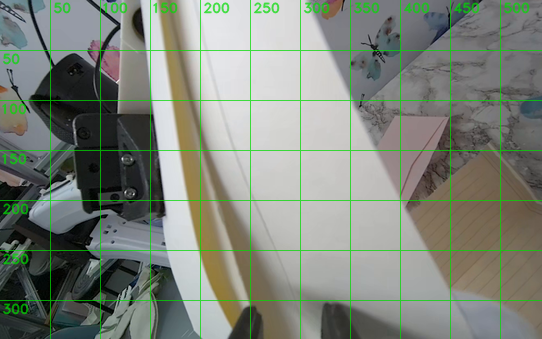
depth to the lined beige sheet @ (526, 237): 12.4in
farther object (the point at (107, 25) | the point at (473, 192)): the point at (107, 25)
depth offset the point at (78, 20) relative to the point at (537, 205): 8.7in
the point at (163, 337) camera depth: 25.3in
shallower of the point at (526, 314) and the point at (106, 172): the point at (106, 172)
